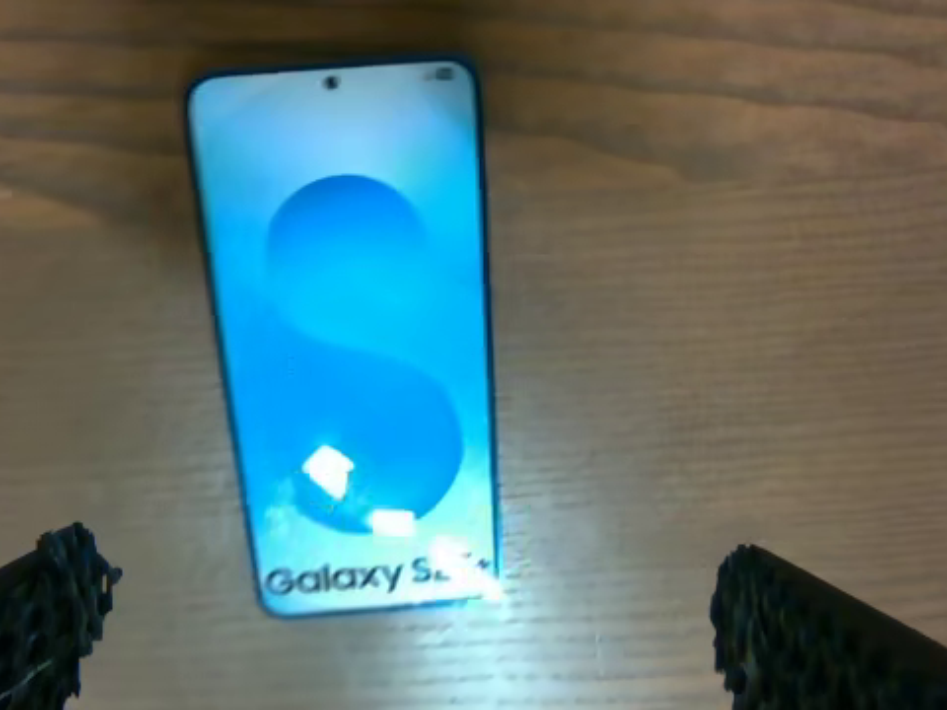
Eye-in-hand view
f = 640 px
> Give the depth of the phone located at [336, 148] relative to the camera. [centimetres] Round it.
Relative to the camera, the phone located at [336, 148] sits at a depth of 16 centimetres.
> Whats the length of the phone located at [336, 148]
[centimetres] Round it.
The physical length of the phone located at [336, 148] comes to roughly 15 centimetres.
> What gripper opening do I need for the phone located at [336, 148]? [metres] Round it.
Edge to edge, the phone located at [336, 148] spans 0.07 metres.
